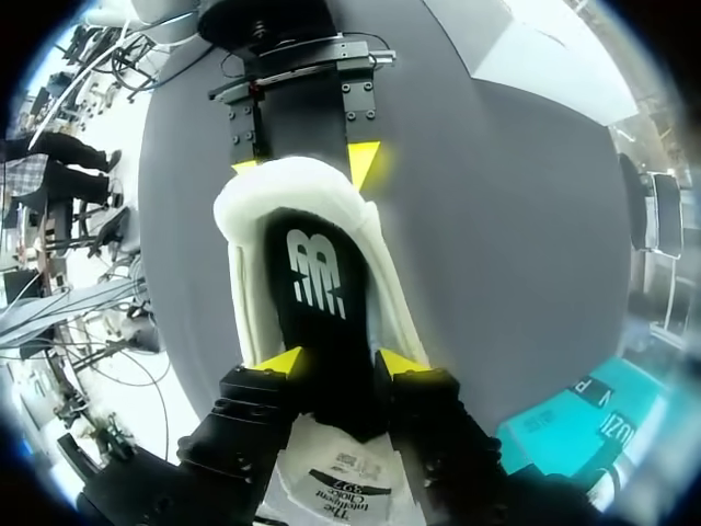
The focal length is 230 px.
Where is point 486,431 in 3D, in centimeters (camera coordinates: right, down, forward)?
(17.8, 20.5, 18.9)

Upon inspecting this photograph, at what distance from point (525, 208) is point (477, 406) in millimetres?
206

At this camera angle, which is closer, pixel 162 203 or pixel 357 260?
pixel 357 260

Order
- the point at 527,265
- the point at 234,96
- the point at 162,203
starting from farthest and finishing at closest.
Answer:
1. the point at 162,203
2. the point at 527,265
3. the point at 234,96

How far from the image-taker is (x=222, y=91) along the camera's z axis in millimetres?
118

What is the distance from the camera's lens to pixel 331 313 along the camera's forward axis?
0.437 feet

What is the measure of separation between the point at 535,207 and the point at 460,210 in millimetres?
87

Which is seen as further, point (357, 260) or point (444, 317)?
point (444, 317)

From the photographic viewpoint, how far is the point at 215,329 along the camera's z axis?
195mm

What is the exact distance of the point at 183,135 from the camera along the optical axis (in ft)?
0.57

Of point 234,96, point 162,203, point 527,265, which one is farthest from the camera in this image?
point 162,203

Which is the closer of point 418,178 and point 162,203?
point 418,178

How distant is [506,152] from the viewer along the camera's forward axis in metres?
0.15

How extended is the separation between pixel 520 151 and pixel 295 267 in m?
0.23

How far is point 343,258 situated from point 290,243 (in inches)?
1.31

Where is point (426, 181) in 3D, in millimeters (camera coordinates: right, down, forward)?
(65, -66, 164)

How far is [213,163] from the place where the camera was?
176mm

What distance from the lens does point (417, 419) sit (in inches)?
2.56

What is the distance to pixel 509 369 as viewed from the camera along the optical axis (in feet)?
0.58

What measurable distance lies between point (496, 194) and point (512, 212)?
0.072 ft

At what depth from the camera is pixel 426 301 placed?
0.576 feet

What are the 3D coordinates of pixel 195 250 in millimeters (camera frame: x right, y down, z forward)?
(-140, -15, 187)

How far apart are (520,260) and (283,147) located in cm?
23.0
